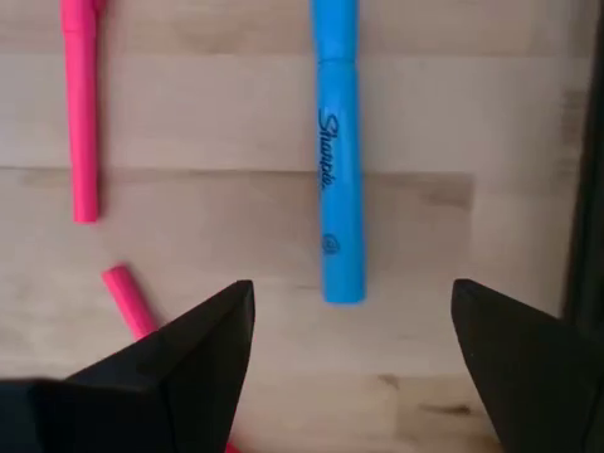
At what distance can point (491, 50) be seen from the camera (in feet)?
0.574

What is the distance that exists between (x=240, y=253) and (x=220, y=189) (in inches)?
1.25

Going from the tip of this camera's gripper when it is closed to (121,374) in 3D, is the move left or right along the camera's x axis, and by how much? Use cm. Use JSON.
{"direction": "left", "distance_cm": 4.1}

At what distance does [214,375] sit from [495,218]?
0.154 metres

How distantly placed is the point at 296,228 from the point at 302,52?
0.252 ft

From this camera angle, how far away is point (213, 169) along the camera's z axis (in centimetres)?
18.7

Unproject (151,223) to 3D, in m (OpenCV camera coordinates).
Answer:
(-0.072, -0.001, 0.197)

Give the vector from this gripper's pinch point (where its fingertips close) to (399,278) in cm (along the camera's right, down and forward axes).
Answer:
(3.1, 0.5, 8.3)

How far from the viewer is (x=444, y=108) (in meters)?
0.180

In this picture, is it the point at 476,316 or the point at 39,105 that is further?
the point at 39,105

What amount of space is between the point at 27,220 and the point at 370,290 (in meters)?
0.167

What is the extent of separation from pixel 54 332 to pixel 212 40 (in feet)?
0.528

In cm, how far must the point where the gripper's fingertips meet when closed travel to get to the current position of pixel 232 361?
3.8

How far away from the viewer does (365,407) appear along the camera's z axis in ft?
0.664

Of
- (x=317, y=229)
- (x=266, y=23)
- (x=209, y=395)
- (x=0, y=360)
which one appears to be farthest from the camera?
(x=0, y=360)

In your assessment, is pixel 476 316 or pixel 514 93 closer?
pixel 476 316

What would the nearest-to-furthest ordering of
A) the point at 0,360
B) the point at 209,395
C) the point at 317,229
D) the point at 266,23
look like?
the point at 209,395 < the point at 266,23 < the point at 317,229 < the point at 0,360

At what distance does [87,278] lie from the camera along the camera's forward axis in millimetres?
202

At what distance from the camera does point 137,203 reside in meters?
0.196

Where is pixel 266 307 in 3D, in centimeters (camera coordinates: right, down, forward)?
(-1.7, 3.9, 19.7)

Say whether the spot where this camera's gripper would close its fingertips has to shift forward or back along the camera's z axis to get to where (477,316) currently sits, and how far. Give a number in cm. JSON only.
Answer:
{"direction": "back", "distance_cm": 1.9}

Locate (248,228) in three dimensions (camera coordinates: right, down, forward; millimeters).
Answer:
(-25, 1, 195)

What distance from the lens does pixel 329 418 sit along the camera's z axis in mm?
205

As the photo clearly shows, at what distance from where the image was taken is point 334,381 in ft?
0.662

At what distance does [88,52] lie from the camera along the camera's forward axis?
0.547 feet

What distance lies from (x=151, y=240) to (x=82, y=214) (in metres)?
0.032

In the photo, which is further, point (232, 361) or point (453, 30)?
point (453, 30)
